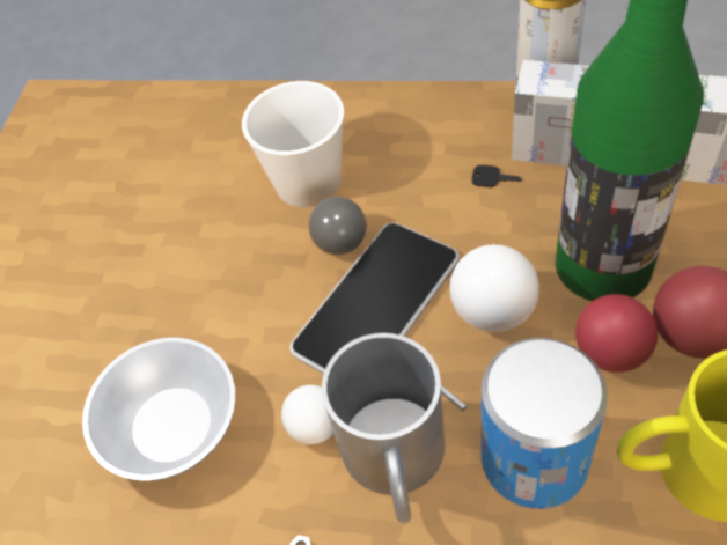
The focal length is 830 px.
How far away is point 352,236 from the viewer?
69.1 centimetres

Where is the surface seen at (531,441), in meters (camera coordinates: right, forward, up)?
(0.098, 0.493, -0.099)

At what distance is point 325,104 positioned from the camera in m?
0.736

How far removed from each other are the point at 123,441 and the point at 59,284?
184 millimetres

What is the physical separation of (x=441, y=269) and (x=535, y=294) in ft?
0.304

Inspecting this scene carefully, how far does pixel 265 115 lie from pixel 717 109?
0.369 meters

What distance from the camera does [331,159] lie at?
71.6cm

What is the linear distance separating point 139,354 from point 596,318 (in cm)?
34.5

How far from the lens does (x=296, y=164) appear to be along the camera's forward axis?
2.289ft

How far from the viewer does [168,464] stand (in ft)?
2.027

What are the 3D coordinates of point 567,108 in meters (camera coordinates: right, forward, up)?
(0.168, 0.697, 0.135)

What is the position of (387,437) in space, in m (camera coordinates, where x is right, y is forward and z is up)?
(0.014, 0.517, -0.102)

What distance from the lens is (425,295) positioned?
0.679 metres

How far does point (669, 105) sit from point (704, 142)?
204 millimetres

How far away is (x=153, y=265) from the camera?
739 millimetres

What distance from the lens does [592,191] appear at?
574 mm

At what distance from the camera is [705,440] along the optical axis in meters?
0.498

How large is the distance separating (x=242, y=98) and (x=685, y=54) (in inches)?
18.73
